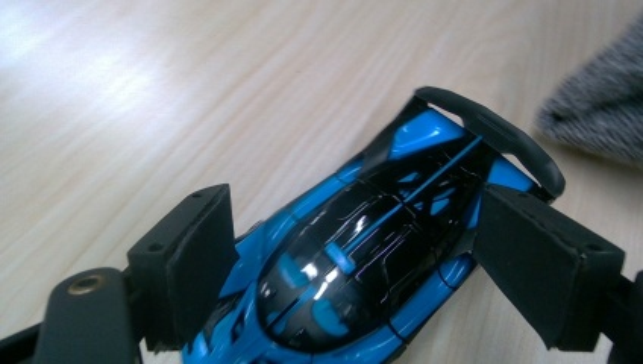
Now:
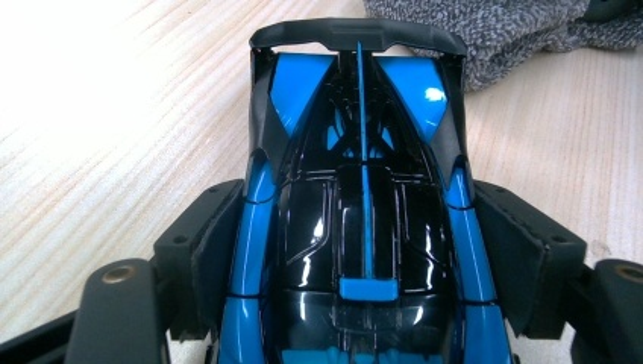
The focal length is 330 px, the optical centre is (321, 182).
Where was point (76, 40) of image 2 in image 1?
[208, 96]
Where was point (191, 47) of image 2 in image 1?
[303, 104]
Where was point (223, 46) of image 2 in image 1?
[330, 104]
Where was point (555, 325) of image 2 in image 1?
on the gripper
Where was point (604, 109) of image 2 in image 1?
out of view
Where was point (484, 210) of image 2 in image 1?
on the gripper
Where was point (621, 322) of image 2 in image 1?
on the gripper
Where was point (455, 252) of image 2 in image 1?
on the gripper
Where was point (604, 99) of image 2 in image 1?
out of view
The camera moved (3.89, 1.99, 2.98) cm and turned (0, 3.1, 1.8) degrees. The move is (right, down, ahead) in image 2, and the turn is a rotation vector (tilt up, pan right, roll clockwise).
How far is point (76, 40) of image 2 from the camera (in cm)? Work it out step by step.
Same point in image 1: (208, 96)
Lens distortion: small
Corrected for the turn = (208, 96) rotated by (0, -3.1, -1.8) degrees = (185, 98)
Shift in x = 185 − 76 = 109 px
Pixels from centre = 185 − 321 = -136 px
Depth = (focal length × move right − pixels from centre × move ahead) / shift = (330 × 3.89 − (-136) × 2.98) / 109 = (1283.7 − (-405.28)) / 109 = 1688.98 / 109 = 15.5 cm
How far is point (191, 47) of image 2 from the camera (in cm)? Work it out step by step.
Same point in image 1: (303, 104)
Lens distortion: small
Corrected for the turn = (303, 104) rotated by (0, -3.1, -1.8) degrees = (283, 105)
Shift in x = 283 − 191 = 92 px
Pixels from centre = 283 − 321 = -38 px
Depth = (focal length × move right − pixels from centre × move ahead) / shift = (330 × 3.89 − (-38) × 2.98) / 92 = (1283.7 − (-113.24)) / 92 = 1396.94 / 92 = 15.2 cm
